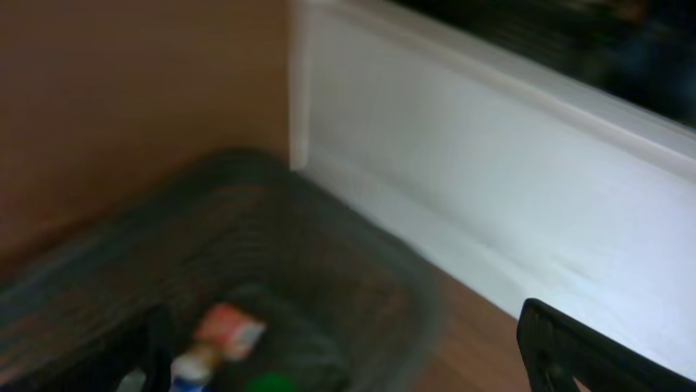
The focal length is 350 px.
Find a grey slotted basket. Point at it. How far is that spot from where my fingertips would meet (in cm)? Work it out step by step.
Where the fingertips would meet: pixel (345, 321), depth ~ 9.5 cm
Grey slotted basket: pixel (240, 235), depth ~ 47.5 cm
Ahead = object depth - fingertip depth = 47.5 - 9.5 = 38.0 cm
Right of the fingertips ~ -14.5 cm
Down from the fingertips ~ 1.9 cm
Distance = sqrt(ahead**2 + right**2 + down**2) = sqrt(38.0**2 + (-14.5)**2 + 1.9**2) = 40.7 cm
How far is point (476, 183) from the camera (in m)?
0.544
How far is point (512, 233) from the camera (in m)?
0.552
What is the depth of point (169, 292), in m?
0.416
